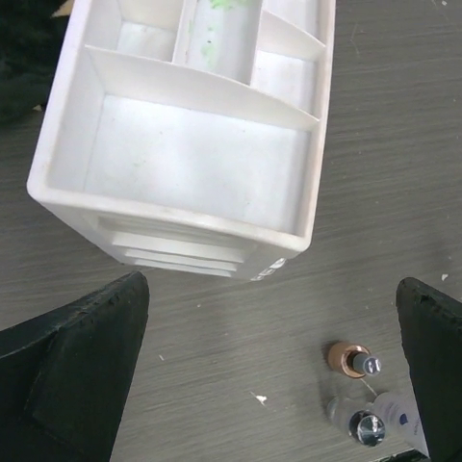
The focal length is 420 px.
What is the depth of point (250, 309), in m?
0.491
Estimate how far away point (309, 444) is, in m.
0.473
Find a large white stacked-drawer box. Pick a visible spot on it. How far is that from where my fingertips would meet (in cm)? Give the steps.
Where the fingertips would meet: at (270, 283), depth ≈ 14.9 cm
Large white stacked-drawer box: at (176, 167), depth ≈ 29.8 cm
Forward = object depth − fingertip depth = 29.8 − 14.9 = 14.9 cm
Right of the fingertips ≈ -6.9 cm
Down from the fingertips ≈ -6.5 cm
Distance = √(forward² + right² + down²) = √(14.9² + (-6.9)² + (-6.5)²) = 17.7 cm
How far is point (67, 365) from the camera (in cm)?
9.1
